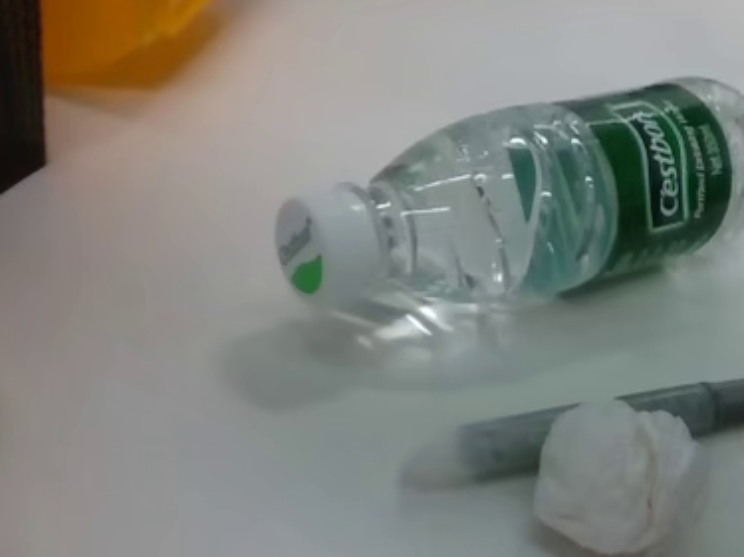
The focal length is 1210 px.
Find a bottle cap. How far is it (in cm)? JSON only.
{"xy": [326, 230], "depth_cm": 32.9}
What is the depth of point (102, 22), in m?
0.42
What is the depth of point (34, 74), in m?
0.38
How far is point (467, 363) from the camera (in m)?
0.37
